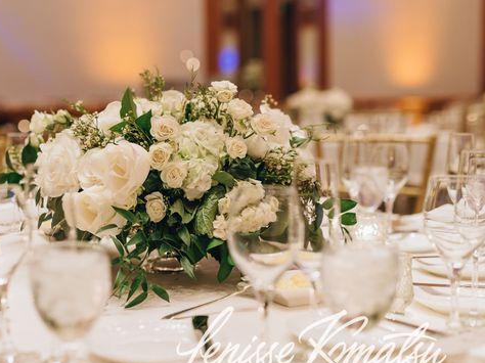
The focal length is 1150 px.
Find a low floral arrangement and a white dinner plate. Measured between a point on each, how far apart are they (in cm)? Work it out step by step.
Low floral arrangement: pixel (166, 174), depth ≈ 159.4 cm
White dinner plate: pixel (140, 339), depth ≈ 141.7 cm
Difference across the image ≈ 21.1 cm
Depth difference = 159.4 - 141.7 = 17.7 cm
Total distance = √(difference across the image² + depth difference²) = √(21.1² + 17.7²) = 27.5 cm
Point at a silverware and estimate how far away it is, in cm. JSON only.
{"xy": [207, 303], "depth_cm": 160.3}
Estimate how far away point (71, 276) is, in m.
1.23
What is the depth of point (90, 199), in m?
1.60
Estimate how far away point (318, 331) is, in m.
1.42
